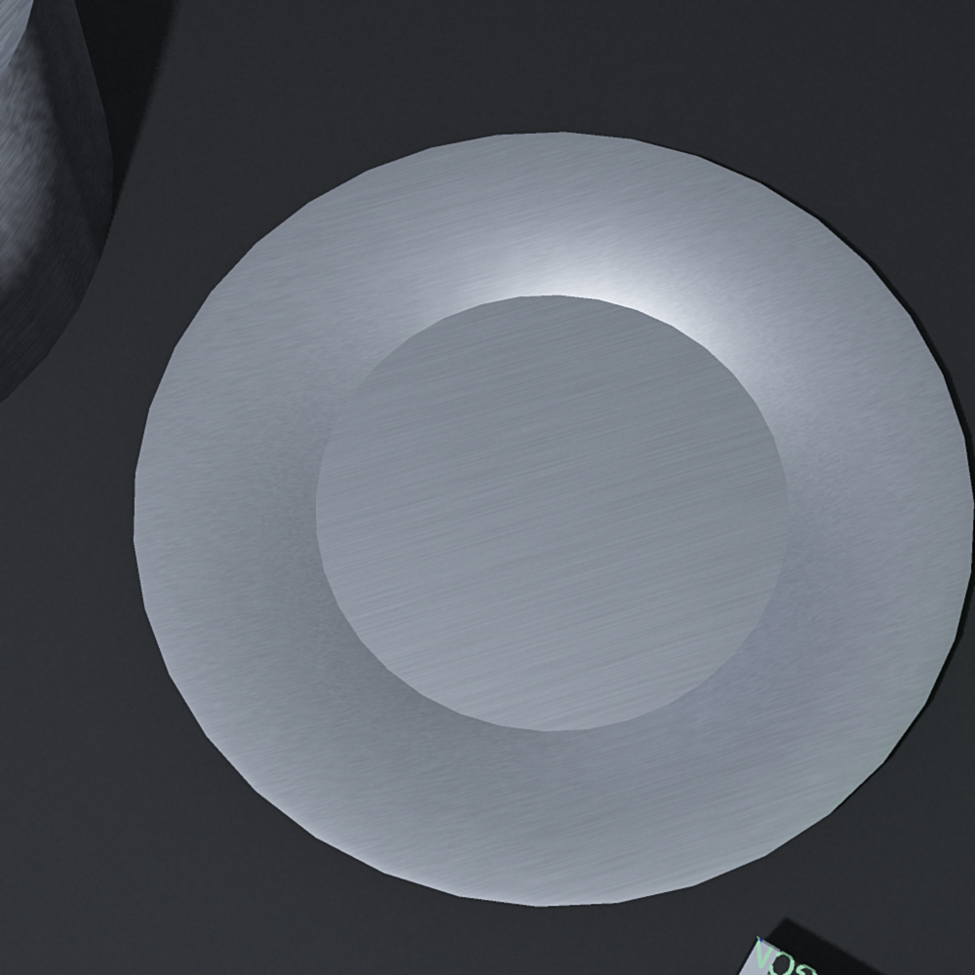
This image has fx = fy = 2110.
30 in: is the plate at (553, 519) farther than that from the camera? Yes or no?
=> No
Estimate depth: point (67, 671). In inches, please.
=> 22.3 in
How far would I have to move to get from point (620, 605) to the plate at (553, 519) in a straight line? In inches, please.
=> 1.2 in
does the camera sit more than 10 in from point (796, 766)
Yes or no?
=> Yes
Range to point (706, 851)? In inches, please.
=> 20.9 in
